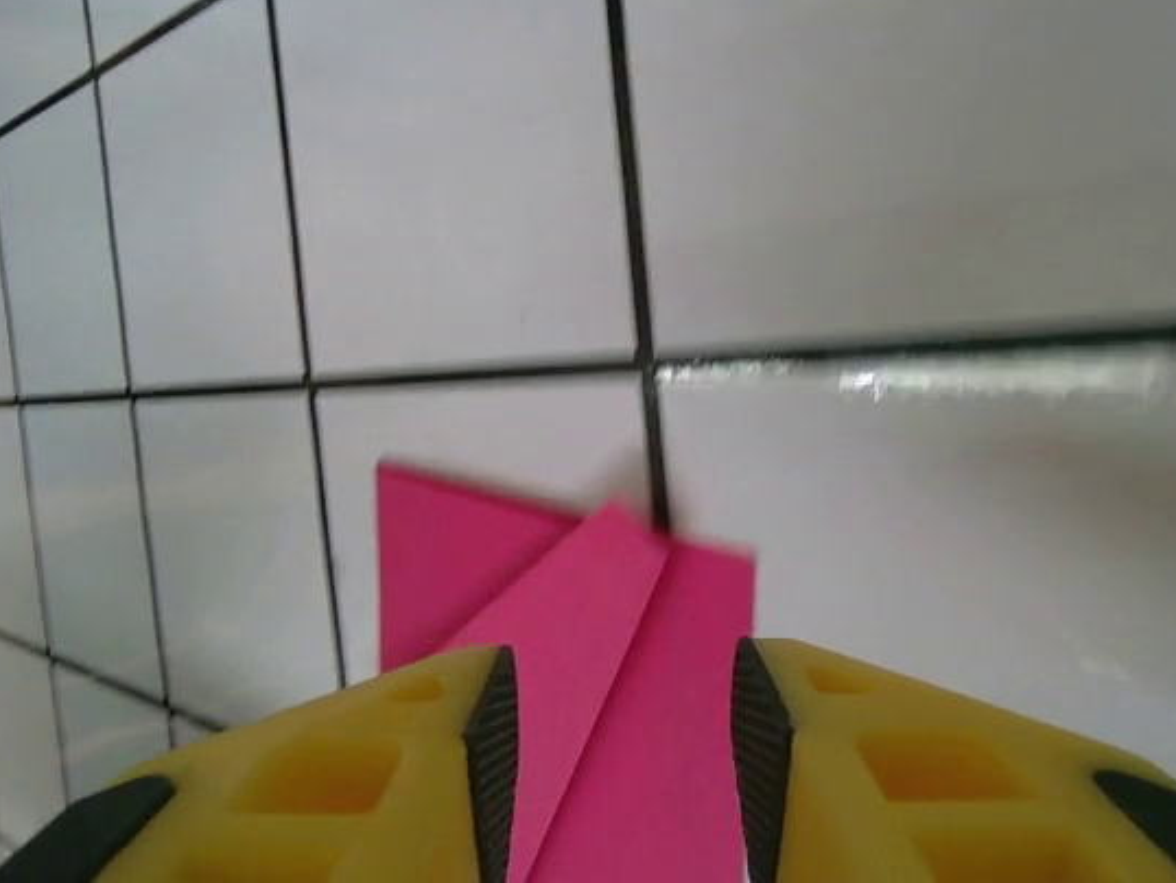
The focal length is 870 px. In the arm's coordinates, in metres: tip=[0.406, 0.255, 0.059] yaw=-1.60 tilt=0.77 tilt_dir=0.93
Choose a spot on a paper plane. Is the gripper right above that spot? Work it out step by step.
Paper plane: pixel (630, 709)
Spot straight below the gripper: (818, 581)
Offset right in the image: about -0.036 m
Offset up in the image: about -0.029 m
Image right, in the arm's axes = (cos(yaw), sin(yaw)) = (cos(-1.60), sin(-1.60)) = (-0.029, -1.000)
Image up, in the arm's axes = (-sin(yaw), cos(yaw)) = (1.000, -0.029)
Move = offset right * image right + offset up * image up = -0.036 * (-0.029, -1.000) + (-0.029) * (1.000, -0.029) = (-0.028, 0.037) m
Target = tip + move = (0.406, 0.255) + (-0.028, 0.037) = (0.378, 0.292) m
Distance to move = sqrt((-0.028)^2 + 0.037^2) = 0.046 m
Lined up (within 0.02 m)? 0.046 >= 0.02, so no
